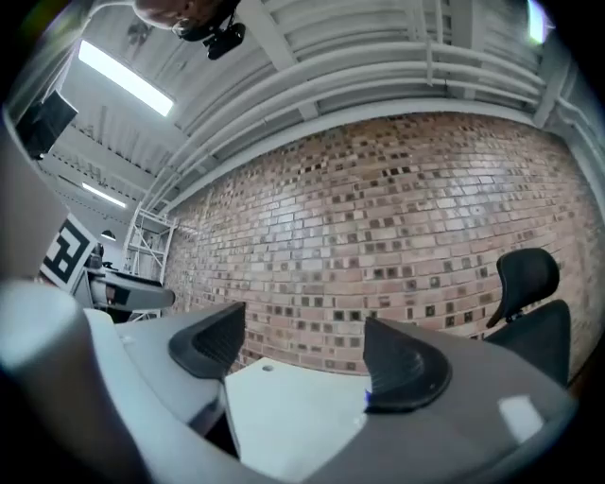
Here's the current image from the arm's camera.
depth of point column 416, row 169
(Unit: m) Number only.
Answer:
0.615
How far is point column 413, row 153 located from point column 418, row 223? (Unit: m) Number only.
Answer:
0.457
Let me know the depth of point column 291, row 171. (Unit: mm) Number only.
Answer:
975
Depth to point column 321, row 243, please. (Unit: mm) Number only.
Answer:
720
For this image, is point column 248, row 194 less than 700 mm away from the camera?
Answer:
nope
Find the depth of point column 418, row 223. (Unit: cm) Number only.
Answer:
55.2
